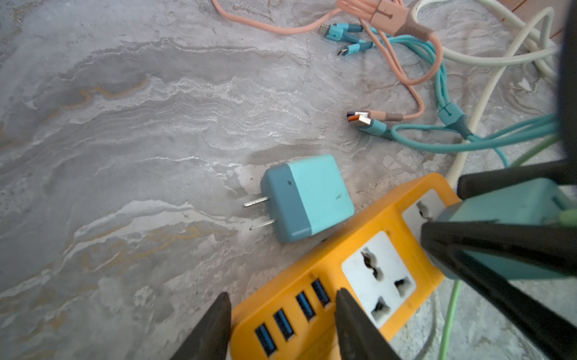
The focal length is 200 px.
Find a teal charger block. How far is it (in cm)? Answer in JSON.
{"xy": [309, 203], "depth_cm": 10.9}
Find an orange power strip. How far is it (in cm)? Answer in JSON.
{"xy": [283, 320], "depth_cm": 8.7}
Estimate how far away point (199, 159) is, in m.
0.127
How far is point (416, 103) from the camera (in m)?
0.189
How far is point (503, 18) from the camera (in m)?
0.274
